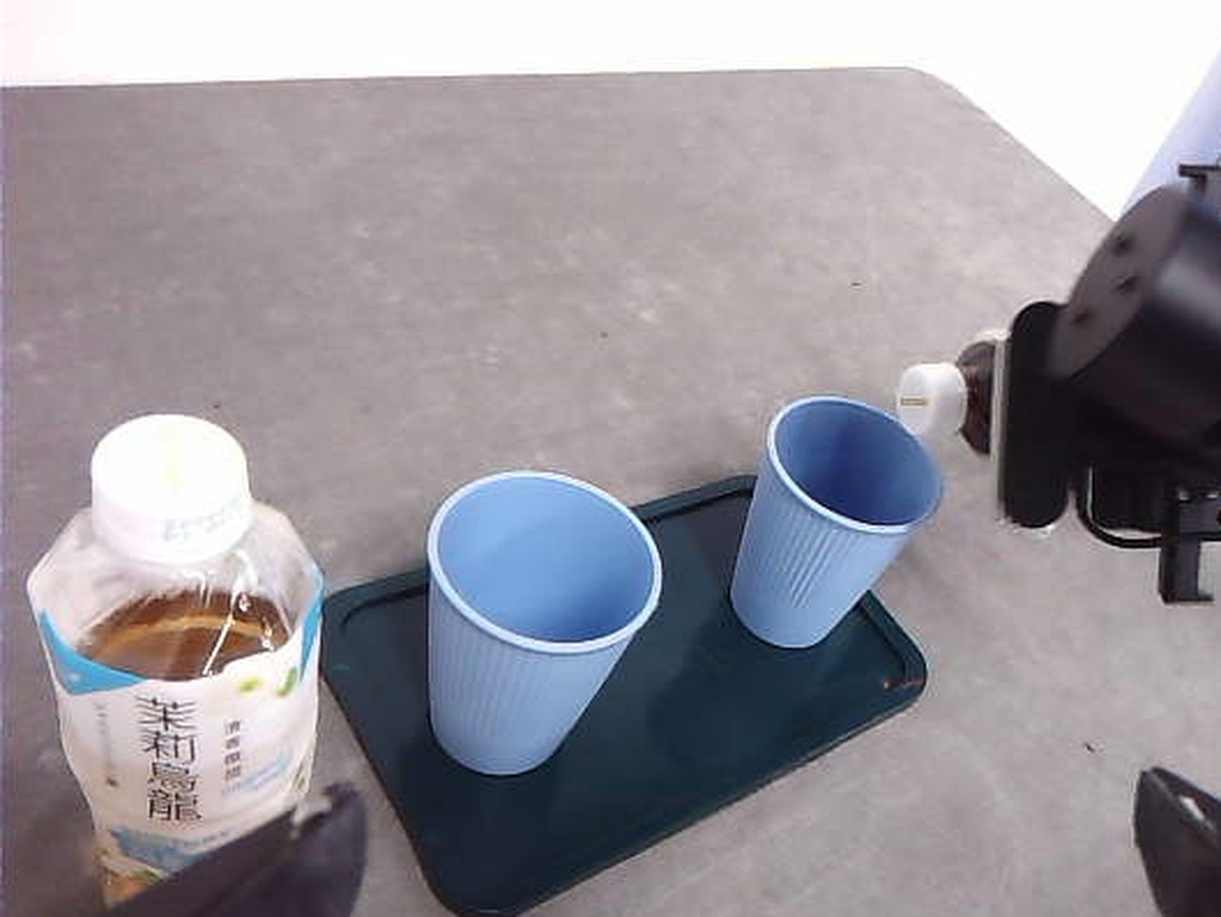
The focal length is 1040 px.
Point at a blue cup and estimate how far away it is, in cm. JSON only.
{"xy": [544, 570], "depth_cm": 42.5}
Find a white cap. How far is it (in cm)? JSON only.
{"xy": [171, 489], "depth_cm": 22.7}
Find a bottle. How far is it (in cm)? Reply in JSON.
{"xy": [176, 597], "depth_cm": 24.0}
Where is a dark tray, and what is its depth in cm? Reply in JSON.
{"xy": [708, 713], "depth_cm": 48.9}
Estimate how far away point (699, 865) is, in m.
0.441
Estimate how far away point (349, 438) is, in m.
0.531
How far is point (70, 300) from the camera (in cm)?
52.8
